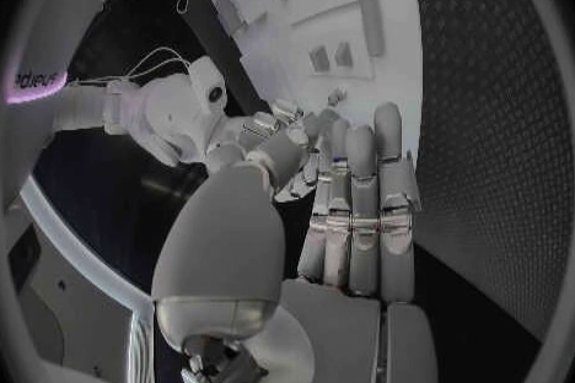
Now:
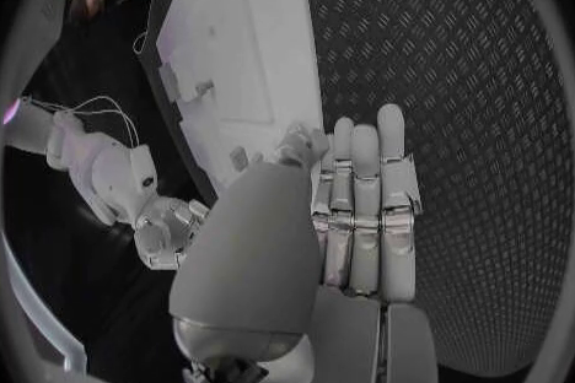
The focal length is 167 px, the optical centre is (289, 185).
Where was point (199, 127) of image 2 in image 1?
[266, 48]
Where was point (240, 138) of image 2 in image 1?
[320, 35]
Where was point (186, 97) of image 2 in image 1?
[251, 18]
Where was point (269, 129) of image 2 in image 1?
[357, 13]
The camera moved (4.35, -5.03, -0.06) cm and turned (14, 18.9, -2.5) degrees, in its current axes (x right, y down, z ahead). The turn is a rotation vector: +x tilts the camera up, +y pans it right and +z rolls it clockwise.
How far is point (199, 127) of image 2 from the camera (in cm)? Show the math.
Match in image 1: (266, 48)
Lens distortion: too large to triangulate
Depth: about 28.6 cm
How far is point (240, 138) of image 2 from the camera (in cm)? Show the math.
Match in image 1: (320, 35)
Lens distortion: too large to triangulate
Depth: about 20.5 cm
